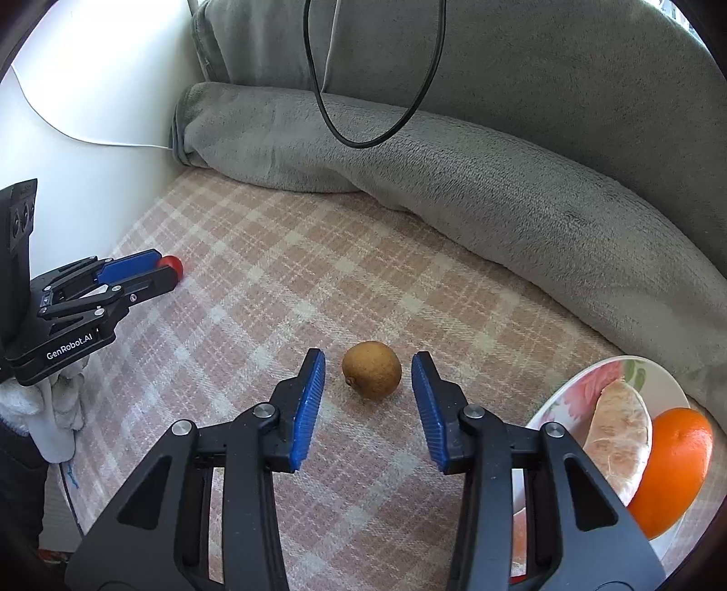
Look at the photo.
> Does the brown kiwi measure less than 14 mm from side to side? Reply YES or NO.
NO
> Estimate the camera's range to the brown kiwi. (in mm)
120
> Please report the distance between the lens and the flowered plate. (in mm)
94
